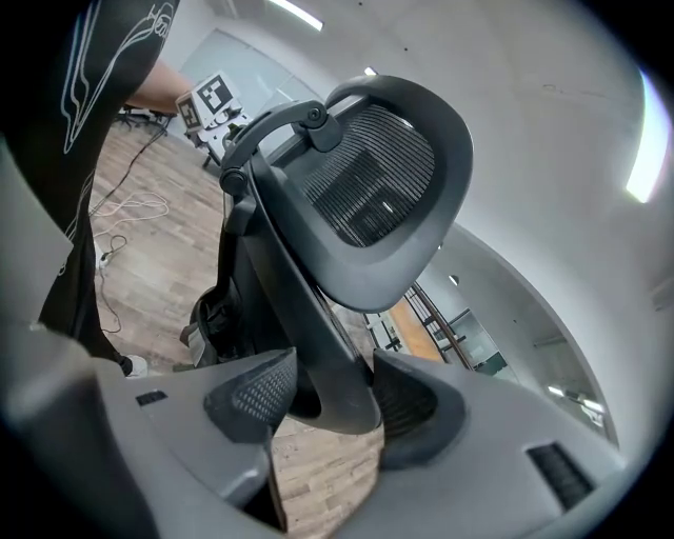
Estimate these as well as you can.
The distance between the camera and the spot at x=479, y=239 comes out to 1.8 metres.
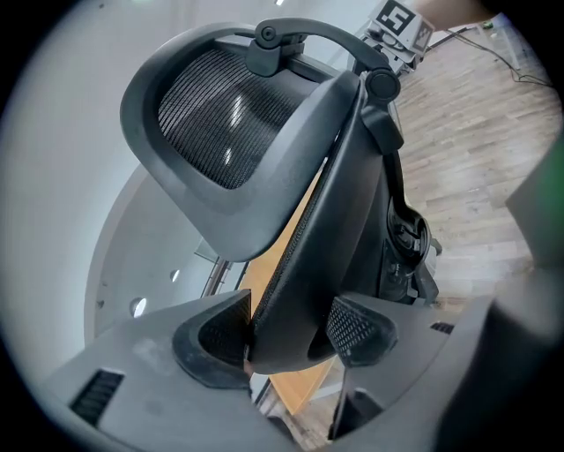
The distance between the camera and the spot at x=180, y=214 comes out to 4.4 metres.
